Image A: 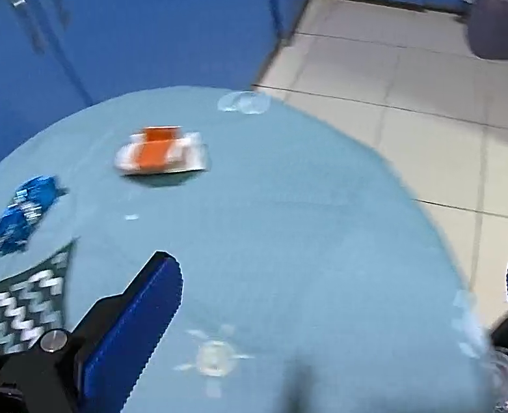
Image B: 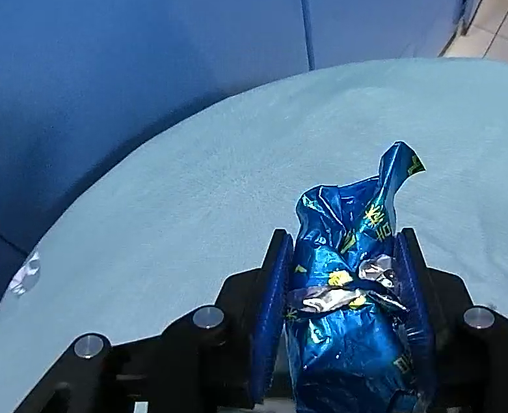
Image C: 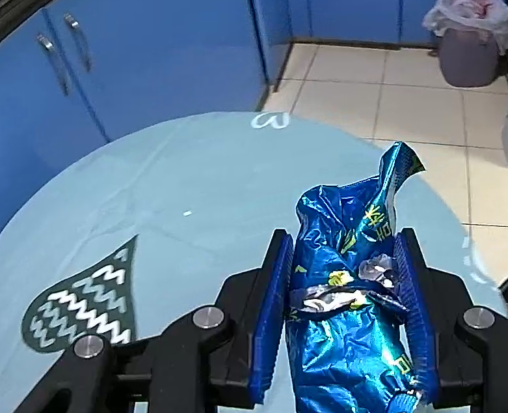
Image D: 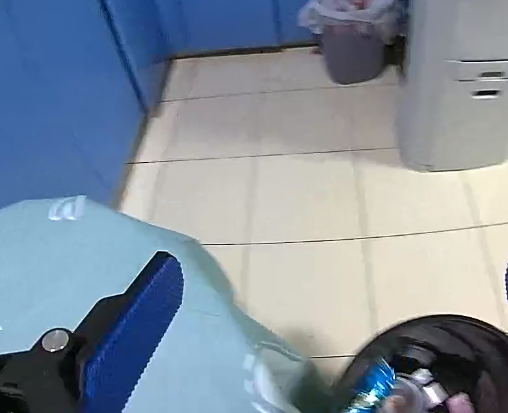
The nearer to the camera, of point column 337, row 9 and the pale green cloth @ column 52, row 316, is the pale green cloth @ column 52, row 316.
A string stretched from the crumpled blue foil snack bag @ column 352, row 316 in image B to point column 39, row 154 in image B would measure 25 cm.
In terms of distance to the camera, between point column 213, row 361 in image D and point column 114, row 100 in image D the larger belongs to point column 114, row 100 in image D.
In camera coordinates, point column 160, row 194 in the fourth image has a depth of 118 cm.
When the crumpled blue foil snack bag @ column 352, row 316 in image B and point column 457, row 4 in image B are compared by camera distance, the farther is point column 457, row 4 in image B.
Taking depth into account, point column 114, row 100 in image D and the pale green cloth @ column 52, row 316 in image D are 96 cm apart.
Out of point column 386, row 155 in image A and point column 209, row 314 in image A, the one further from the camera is point column 386, row 155 in image A.
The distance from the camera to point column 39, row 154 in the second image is 25 cm.
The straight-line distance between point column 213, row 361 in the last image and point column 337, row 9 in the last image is 114 cm.
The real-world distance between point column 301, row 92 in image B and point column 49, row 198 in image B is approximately 20 cm.
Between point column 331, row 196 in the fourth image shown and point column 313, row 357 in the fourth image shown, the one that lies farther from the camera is point column 331, row 196 in the fourth image shown.
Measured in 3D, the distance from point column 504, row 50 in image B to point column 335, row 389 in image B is 127 cm.
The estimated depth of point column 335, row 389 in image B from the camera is 9 cm.
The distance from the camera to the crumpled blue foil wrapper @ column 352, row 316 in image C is 9 cm.
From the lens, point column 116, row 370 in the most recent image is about 8 cm away.
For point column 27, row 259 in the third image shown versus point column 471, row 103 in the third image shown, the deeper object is point column 471, row 103 in the third image shown.
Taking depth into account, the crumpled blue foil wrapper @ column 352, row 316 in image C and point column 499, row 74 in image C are 156 cm apart.
